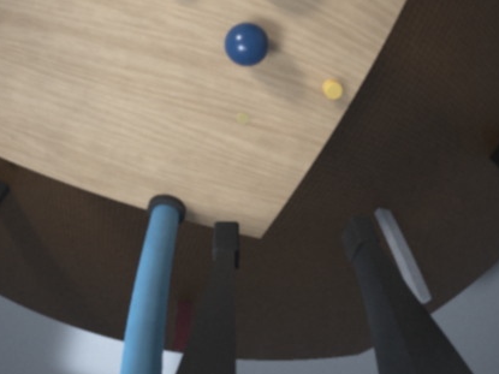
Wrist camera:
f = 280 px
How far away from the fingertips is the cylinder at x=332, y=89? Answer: 0.368 m.
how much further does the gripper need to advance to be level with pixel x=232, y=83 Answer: 0.356 m.
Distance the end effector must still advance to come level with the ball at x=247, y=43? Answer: 0.290 m.
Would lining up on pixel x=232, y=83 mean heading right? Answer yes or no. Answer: No.
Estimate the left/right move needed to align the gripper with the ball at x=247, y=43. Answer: 0.008 m left.
